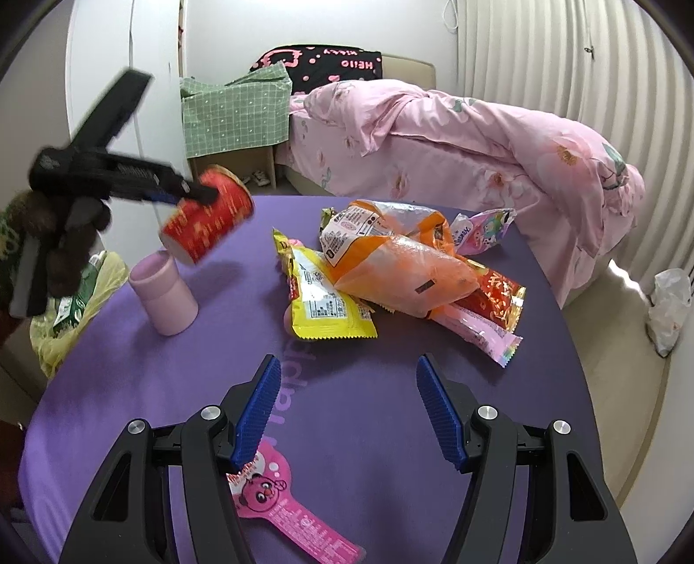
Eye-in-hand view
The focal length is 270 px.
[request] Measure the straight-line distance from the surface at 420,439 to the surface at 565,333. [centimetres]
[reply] 19.1
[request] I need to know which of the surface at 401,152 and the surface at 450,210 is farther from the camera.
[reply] surface at 401,152
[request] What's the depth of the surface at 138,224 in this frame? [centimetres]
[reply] 55.0
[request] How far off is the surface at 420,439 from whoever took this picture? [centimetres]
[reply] 15.2
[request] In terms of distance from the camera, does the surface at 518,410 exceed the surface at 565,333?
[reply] no
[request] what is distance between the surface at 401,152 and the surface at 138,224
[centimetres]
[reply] 71.4
